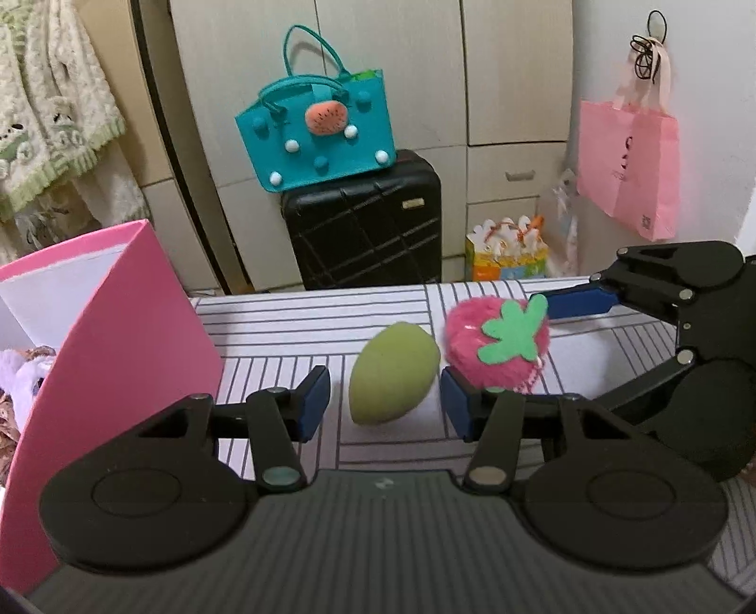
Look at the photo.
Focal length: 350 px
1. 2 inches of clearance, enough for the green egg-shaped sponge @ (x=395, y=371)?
yep
